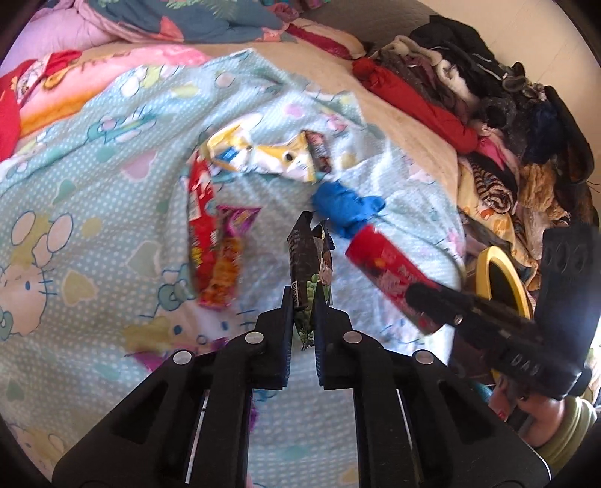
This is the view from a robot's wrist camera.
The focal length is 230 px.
(1) How far are point [381, 312] and point [106, 204] from each other, in cm? A rough figure will do. Say it as you would aloud.
Solution: Twenty-six centimetres.
(2) How far are point [257, 287] and point [104, 252] from each other, in cm? A rough figure will do. Say it as you would aloud.
Solution: Twelve centimetres.
(3) How far are point [111, 306] and point [146, 172] from each other, in cm? A rough figure will do. Say it as you would aloud.
Solution: Twelve centimetres.
(4) Tell me the distance from the viewpoint to point [257, 287]. Give it in cm. A rough figure will do. Say it as you would aloud.
Solution: Seventeen centimetres.
(5) Camera-to-point [104, 252] range, in cm? A rough figure will do. Say it as you would aloud.
Solution: Twelve centimetres.
(6) Depth check: is point [111, 306] in front of point [381, 312] from the camera's point of view?
Solution: Yes.
